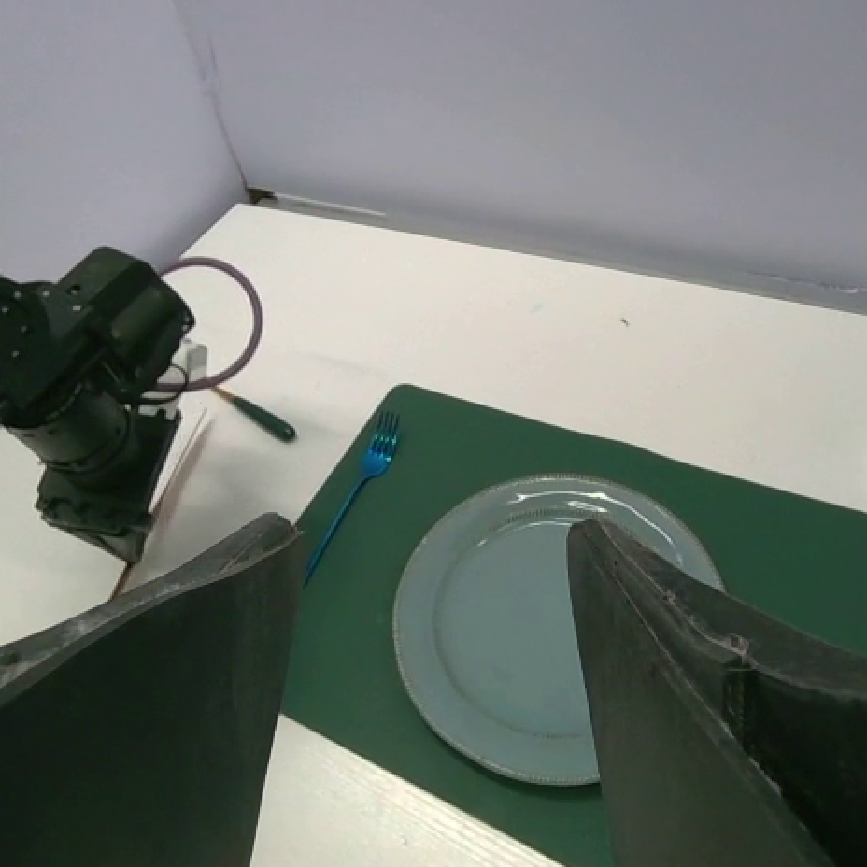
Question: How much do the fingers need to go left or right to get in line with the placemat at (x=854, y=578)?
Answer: Right: 28 centimetres.

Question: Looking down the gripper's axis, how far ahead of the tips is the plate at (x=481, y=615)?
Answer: Approximately 15 centimetres.

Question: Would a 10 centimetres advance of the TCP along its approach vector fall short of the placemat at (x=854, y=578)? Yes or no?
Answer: Yes.

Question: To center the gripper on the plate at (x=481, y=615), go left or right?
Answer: Right.

